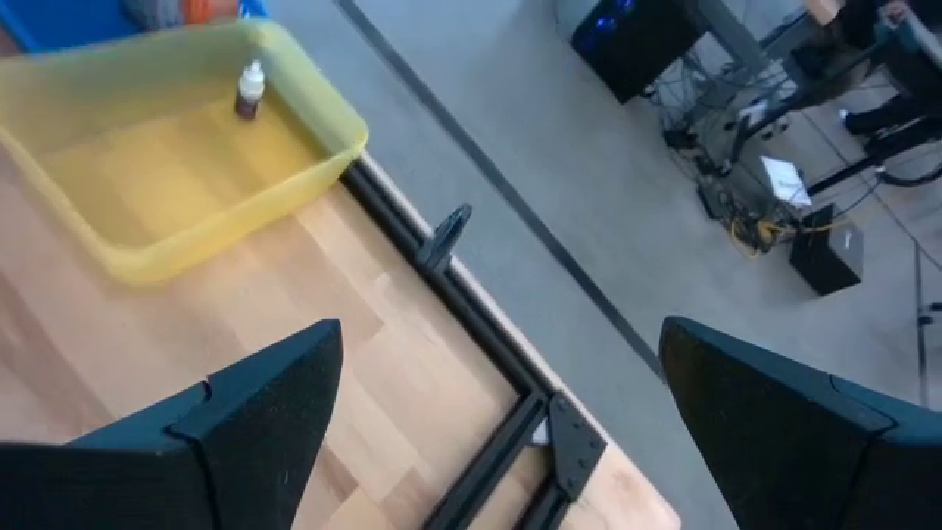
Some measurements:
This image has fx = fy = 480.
Question: During a right-to-left gripper sweep in the camera's view, is the small bottle seen at (253, 75) reached before or after the gripper's present spot?
Answer: after

Question: If you stood where the camera is, facing the same way, which way, left or right, would you turn your head to look straight at the yellow bin seen at (165, 175)?
Answer: left

